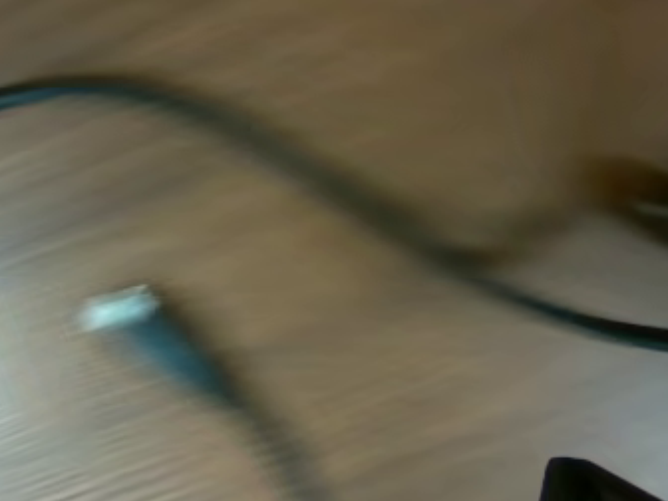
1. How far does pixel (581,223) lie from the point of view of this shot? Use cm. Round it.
19 cm
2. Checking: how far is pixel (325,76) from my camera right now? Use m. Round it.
0.18 m
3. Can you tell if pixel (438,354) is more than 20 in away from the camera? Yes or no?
No
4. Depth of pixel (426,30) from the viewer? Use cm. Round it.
18 cm
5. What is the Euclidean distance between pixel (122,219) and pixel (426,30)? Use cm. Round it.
10 cm
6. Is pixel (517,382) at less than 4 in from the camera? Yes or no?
No
